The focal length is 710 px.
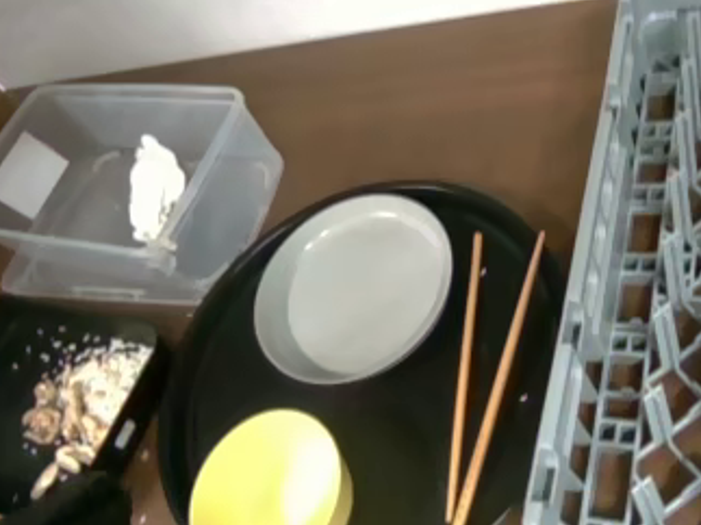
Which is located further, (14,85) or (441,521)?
(14,85)

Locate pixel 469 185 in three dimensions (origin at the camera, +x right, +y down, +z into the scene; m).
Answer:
(0.114, -0.073, 0.657)

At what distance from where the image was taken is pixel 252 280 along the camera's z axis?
2.297 feet

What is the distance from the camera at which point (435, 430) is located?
1.740 feet

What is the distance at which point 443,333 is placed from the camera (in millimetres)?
574

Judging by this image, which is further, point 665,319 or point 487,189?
point 487,189

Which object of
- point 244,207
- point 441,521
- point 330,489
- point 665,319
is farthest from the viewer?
point 244,207

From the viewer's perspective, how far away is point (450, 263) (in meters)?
0.588

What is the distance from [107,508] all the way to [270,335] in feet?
1.781

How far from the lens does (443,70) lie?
0.761 meters

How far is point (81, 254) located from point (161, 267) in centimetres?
10.8

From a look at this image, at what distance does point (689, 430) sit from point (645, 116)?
0.283m

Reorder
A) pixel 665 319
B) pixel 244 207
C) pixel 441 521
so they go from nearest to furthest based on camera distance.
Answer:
pixel 665 319, pixel 441 521, pixel 244 207

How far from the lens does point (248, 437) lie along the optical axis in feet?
1.830

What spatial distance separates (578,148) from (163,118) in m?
0.450

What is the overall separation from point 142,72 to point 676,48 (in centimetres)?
72.9

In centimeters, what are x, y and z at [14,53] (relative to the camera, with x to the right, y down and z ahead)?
(-47.8, -30.4, 110.1)

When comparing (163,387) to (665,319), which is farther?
(163,387)

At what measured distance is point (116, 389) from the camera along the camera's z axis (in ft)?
2.303

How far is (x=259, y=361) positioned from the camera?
64.7 cm

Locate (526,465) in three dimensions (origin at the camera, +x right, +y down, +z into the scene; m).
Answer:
(0.124, 0.143, 0.483)

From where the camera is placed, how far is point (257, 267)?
0.703 m

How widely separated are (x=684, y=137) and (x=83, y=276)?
61.9 centimetres
